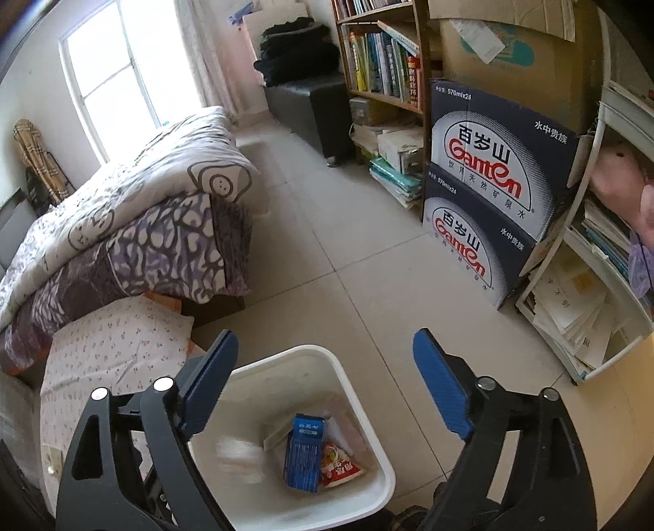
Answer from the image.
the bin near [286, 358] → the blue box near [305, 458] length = 225 millimeters
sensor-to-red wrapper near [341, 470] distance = 337 millimeters
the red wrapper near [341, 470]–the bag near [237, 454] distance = 182 millimeters
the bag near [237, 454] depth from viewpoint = 307 millimeters
